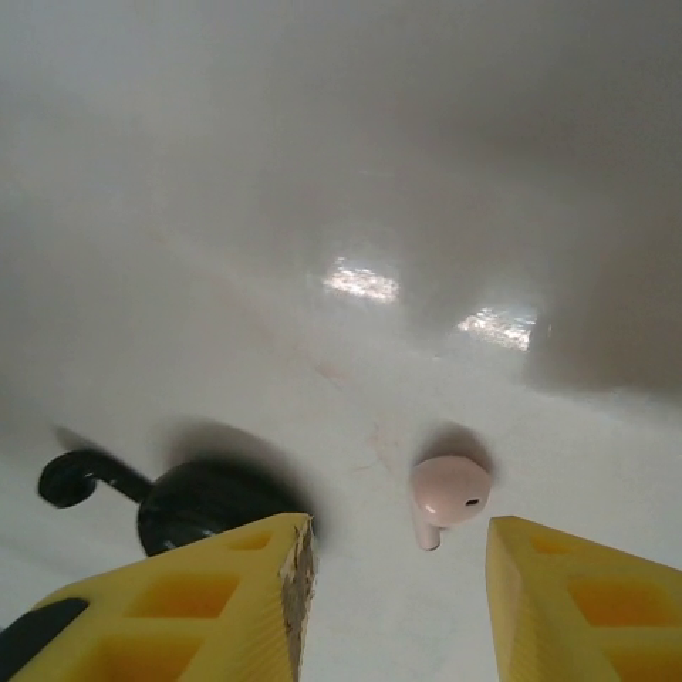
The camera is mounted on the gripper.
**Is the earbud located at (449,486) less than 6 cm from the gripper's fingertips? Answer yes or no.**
yes

